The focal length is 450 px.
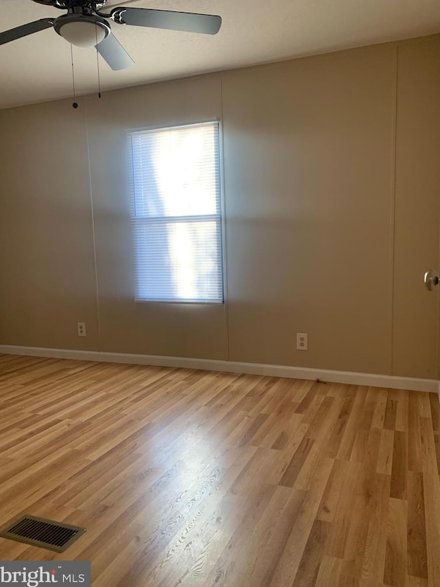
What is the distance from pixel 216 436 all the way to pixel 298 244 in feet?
5.62

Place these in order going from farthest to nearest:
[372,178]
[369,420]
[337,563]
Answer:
1. [372,178]
2. [369,420]
3. [337,563]

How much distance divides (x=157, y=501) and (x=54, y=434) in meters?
1.06

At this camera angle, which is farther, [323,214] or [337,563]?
[323,214]

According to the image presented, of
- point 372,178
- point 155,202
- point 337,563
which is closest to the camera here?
point 337,563

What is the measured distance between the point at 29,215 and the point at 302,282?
9.75ft

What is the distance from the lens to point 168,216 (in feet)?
13.2

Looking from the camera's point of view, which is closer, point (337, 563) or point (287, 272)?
point (337, 563)

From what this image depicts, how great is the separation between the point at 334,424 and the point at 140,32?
283 cm

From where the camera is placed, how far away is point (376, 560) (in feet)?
5.31

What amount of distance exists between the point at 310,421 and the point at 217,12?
8.54ft

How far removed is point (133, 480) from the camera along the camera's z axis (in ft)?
7.25

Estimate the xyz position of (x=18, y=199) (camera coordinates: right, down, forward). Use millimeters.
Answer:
(-2133, -996, 4752)

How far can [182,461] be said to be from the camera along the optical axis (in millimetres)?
2389

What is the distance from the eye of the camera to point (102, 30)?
216 centimetres

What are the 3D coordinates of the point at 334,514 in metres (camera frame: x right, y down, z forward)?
(0.48, 0.93, 1.90)

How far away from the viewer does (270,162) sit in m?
3.68

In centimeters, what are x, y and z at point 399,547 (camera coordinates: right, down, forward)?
(67, 95, 168)

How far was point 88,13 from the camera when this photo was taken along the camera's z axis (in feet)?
6.95

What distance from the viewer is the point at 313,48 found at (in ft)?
10.9

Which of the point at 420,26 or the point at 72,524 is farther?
the point at 420,26

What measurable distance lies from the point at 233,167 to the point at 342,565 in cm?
300

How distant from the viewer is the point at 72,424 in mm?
2941
